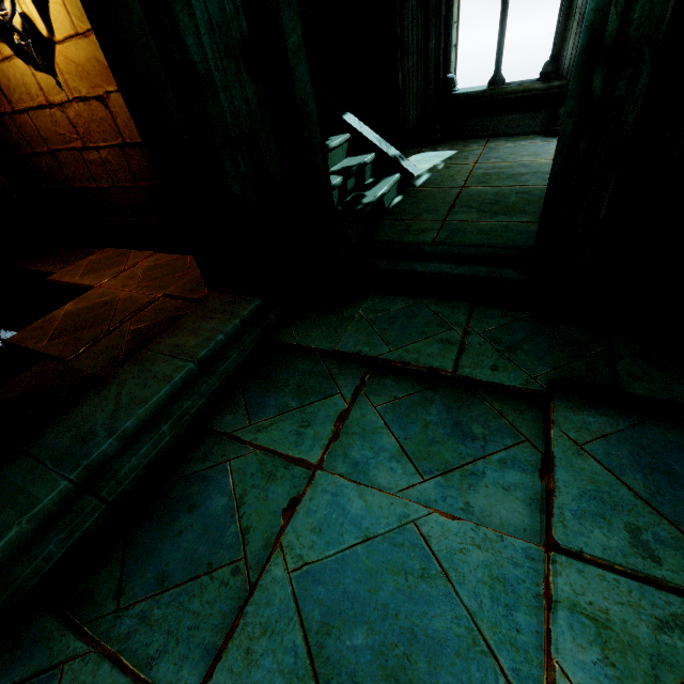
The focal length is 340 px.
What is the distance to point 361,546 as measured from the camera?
1.38 metres

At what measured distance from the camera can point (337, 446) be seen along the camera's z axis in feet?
5.90

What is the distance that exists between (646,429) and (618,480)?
34 cm

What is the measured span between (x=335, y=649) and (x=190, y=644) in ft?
1.76

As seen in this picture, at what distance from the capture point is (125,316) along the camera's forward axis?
294cm

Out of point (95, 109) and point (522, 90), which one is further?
point (522, 90)

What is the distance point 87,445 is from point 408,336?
1.93 m

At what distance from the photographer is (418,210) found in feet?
12.6

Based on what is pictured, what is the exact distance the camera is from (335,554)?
1.38m

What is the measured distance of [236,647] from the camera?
1192 mm

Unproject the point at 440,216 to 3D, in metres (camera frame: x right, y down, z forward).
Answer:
(1.04, -1.33, 3.61)

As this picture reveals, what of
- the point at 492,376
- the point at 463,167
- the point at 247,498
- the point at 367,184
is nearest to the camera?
the point at 247,498

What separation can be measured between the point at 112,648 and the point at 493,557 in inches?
57.2

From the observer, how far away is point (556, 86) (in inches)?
211

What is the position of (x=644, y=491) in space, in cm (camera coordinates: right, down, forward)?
(121, 59, 136)

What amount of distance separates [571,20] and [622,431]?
6401mm

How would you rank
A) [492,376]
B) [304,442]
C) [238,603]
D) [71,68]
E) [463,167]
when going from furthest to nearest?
[463,167]
[71,68]
[492,376]
[304,442]
[238,603]

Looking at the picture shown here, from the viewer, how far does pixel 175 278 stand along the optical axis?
3434mm

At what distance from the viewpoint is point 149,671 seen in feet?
3.93

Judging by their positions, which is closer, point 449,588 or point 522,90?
point 449,588

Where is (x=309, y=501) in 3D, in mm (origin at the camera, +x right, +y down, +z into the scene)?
(-148, 728, 1558)

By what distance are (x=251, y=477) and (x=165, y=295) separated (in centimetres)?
216

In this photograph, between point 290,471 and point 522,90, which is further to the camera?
point 522,90
